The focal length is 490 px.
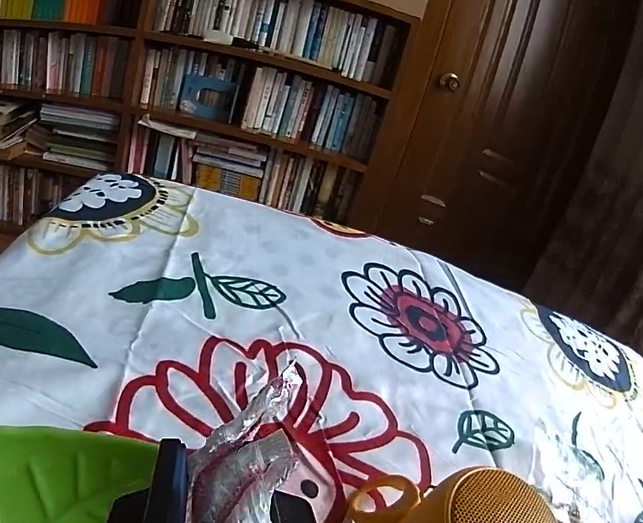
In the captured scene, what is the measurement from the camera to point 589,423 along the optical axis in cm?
39.0

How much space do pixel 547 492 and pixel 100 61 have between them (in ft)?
5.358

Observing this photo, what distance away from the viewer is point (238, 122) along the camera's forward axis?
150.9cm

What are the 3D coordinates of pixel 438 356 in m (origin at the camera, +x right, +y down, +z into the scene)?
(0.097, 0.074, 0.384)

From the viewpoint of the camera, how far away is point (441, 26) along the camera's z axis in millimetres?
1541

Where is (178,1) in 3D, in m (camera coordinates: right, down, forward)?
(-0.398, -0.842, 1.344)

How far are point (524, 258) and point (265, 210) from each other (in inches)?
65.47

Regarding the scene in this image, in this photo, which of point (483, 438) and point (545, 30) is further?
point (545, 30)

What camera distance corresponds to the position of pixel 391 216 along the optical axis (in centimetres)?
182.5

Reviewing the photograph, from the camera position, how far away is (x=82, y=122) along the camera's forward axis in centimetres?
143.2

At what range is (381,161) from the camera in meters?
1.639

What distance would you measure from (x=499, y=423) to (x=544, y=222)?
5.680 ft

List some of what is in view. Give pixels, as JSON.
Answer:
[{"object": "crinkly clear bag", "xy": [238, 487]}]

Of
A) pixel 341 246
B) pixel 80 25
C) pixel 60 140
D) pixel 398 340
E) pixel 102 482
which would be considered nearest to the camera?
pixel 102 482

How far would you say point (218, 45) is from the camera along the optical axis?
1.369 m

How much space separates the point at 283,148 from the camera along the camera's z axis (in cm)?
154.3

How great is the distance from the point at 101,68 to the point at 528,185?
5.287 ft

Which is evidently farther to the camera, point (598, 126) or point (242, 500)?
point (598, 126)
